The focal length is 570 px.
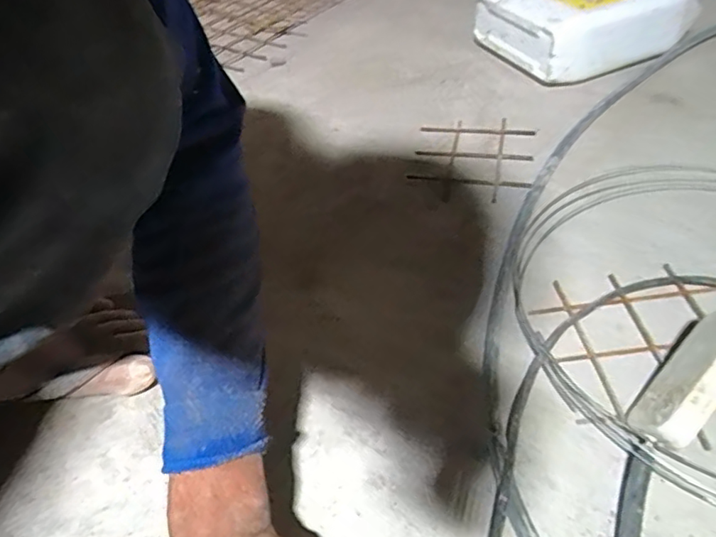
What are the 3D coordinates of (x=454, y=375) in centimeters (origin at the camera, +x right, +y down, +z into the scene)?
(8.3, 9.2, 49.2)

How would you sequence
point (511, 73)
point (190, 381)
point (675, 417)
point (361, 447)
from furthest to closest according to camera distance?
point (511, 73) > point (361, 447) > point (675, 417) > point (190, 381)

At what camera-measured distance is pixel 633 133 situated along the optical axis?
2.213 feet

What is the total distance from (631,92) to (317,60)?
21.03 inches

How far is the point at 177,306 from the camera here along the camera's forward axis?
335 mm

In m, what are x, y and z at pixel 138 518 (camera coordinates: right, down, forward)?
(-0.161, 0.183, 0.414)

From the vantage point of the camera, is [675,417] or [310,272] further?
[310,272]

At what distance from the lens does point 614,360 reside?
0.482 m

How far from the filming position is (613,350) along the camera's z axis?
48.6 centimetres

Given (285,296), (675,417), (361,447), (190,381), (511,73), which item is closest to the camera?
(190,381)

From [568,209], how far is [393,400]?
0.952 ft

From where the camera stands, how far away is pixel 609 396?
0.453 meters

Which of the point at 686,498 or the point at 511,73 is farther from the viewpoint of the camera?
the point at 511,73

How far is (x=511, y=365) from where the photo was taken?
0.477 metres

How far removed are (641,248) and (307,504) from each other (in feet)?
1.321

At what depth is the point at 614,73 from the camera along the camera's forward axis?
0.784 meters

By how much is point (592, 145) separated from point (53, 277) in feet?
1.941

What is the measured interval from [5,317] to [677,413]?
43.2 cm

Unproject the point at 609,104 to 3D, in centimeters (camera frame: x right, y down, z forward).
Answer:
(31.7, -20.6, 72.5)

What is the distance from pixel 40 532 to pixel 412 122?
2.047 ft

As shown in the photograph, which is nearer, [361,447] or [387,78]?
[361,447]

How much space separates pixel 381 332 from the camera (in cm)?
53.5

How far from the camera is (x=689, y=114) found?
29.69 inches
